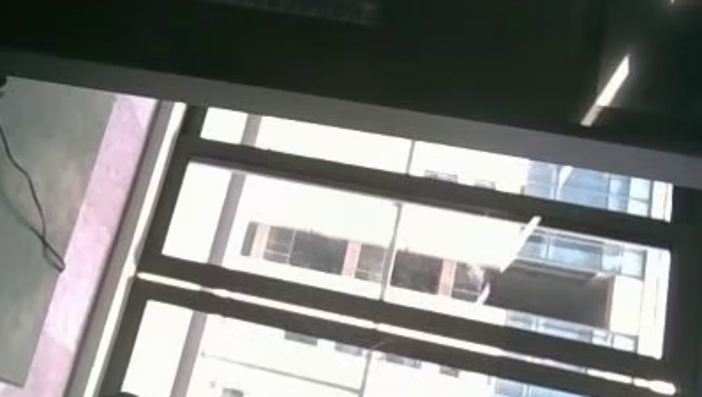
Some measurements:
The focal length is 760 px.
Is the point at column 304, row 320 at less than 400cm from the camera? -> yep
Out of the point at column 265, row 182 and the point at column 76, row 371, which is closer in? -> point at column 76, row 371
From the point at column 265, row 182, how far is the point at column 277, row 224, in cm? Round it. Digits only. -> 20
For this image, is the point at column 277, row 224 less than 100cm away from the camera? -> nope
